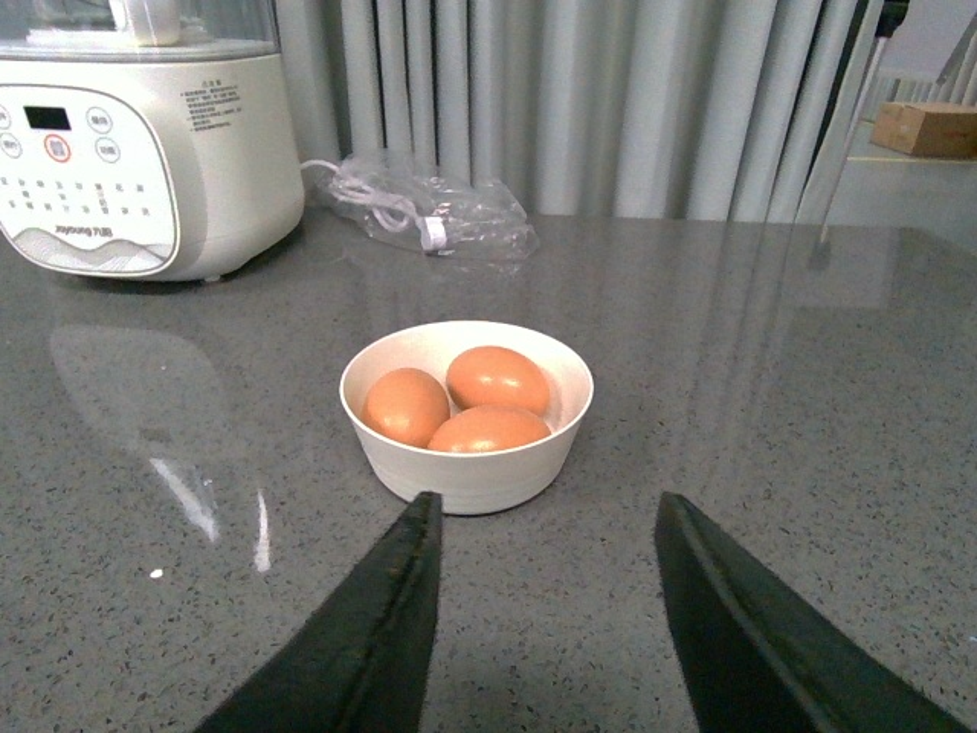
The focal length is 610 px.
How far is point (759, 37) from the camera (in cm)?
58.5
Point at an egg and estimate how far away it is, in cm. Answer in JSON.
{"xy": [486, 374], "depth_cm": 30.7}
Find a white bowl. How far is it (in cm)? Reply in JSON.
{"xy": [473, 481], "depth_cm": 24.9}
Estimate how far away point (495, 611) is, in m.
0.229
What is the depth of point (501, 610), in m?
0.230
